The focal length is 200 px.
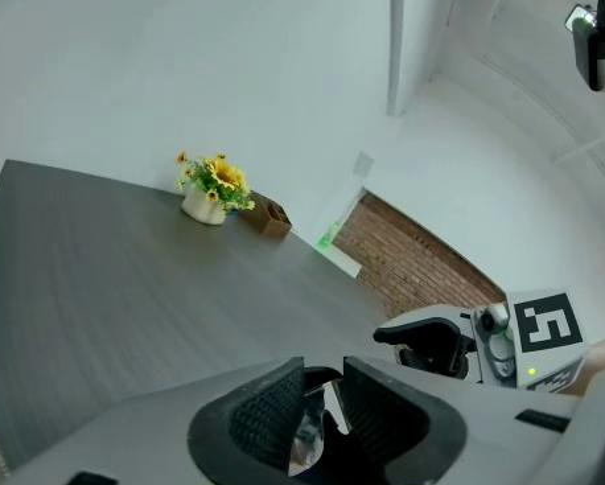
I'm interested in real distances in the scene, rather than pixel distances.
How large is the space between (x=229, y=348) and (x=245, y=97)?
69.7 cm

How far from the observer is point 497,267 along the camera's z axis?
1459mm

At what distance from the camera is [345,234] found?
2173mm

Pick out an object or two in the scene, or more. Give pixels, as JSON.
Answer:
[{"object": "glasses", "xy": [304, 438]}]

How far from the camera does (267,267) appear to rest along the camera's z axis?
525 mm

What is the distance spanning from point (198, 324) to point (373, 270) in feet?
6.71

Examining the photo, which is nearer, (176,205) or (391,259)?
(176,205)

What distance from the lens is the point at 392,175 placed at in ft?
6.04

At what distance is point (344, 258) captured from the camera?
5.356 ft

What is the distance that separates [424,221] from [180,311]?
2030 millimetres

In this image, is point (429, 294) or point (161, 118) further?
point (429, 294)

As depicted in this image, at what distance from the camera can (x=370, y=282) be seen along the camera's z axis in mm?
2060

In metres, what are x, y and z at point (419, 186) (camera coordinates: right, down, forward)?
(1.127, -0.566, 1.753)

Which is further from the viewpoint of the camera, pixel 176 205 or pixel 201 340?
pixel 176 205

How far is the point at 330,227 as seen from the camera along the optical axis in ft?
4.20

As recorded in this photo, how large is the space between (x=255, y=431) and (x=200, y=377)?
14.6 cm

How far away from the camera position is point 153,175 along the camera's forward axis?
49.5 centimetres

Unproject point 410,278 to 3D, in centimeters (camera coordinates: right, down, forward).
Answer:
(114.2, 36.6, 192.2)
